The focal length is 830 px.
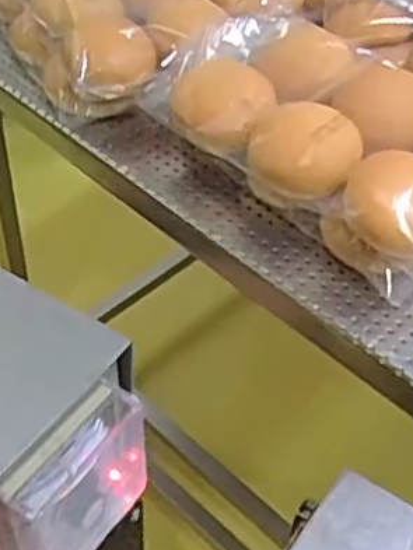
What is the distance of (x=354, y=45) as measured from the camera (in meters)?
0.84

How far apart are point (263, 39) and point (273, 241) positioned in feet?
0.73

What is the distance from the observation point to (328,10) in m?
0.96

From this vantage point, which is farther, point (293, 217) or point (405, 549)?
point (293, 217)

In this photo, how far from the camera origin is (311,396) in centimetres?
128.7

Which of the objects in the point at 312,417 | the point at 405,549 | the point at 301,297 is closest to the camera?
the point at 405,549

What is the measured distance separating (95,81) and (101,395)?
18.88 inches

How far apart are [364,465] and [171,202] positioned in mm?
649

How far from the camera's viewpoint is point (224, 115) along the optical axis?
0.76 meters

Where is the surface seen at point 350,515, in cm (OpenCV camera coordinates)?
(10.7, 17.9, 61.0)

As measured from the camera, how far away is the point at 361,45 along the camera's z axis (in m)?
0.84

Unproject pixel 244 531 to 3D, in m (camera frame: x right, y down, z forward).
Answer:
(0.059, 0.402, 1.284)

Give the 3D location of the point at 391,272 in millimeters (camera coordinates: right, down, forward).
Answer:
(157, -2, 706)

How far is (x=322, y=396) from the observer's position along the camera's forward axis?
1264 millimetres

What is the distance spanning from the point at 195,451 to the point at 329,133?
2.558 feet

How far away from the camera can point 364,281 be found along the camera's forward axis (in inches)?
27.91

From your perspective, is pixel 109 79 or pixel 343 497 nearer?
pixel 343 497

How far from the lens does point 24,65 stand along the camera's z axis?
2.954 ft

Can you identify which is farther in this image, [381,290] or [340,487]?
[381,290]

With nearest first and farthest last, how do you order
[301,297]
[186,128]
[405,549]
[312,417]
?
[405,549], [301,297], [186,128], [312,417]

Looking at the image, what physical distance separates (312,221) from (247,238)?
0.06 m

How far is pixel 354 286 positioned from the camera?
70.9 cm

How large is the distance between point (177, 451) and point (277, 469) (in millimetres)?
172
